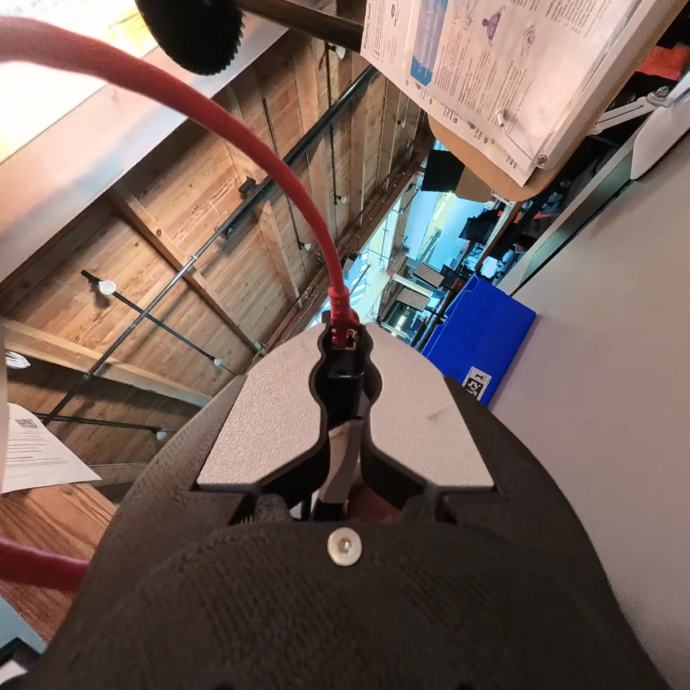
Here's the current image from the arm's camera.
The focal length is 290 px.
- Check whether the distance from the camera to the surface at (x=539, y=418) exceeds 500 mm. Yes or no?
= no
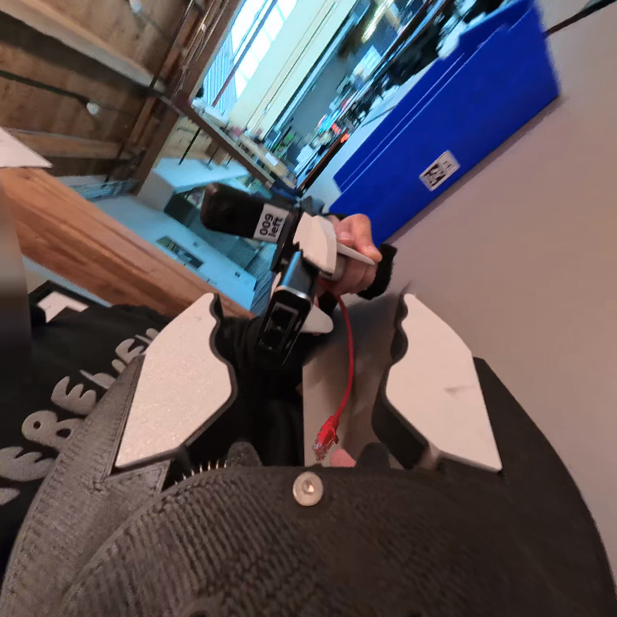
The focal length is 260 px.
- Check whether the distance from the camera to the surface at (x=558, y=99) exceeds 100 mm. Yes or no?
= yes
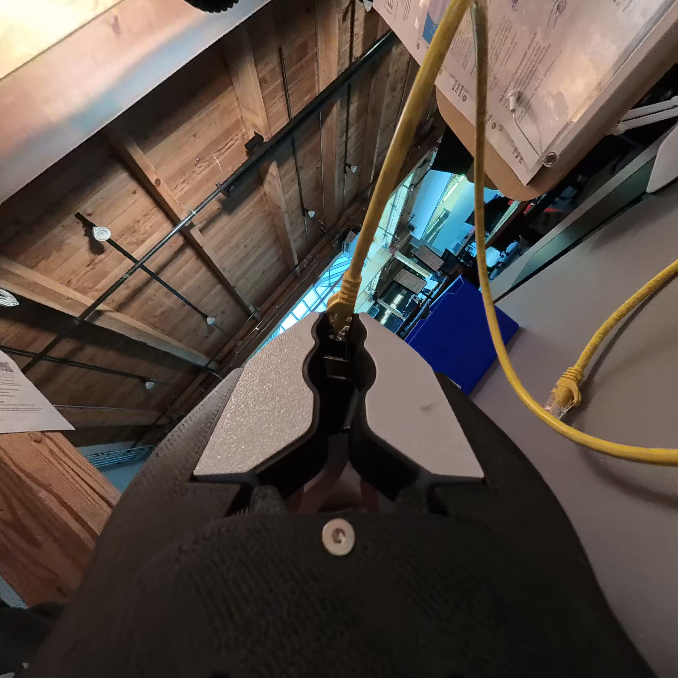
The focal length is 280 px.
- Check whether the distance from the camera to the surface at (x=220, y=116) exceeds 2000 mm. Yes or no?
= yes
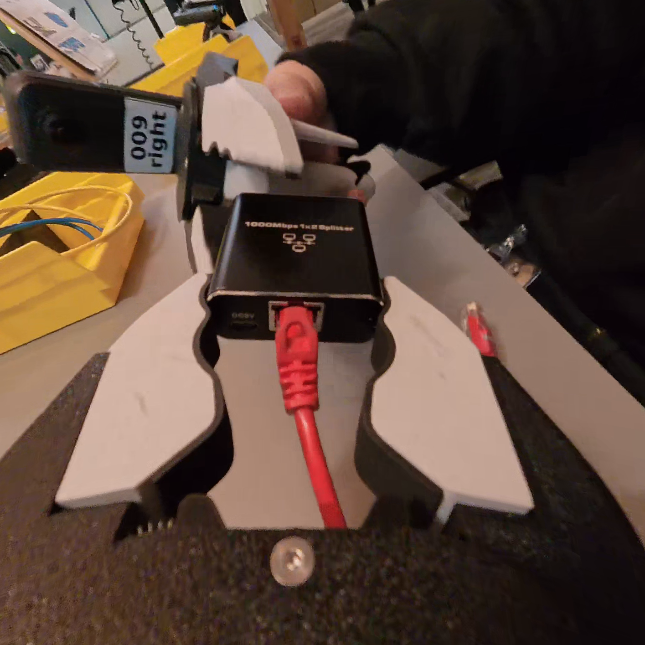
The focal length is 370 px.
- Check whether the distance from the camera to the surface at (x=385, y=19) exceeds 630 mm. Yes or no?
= no
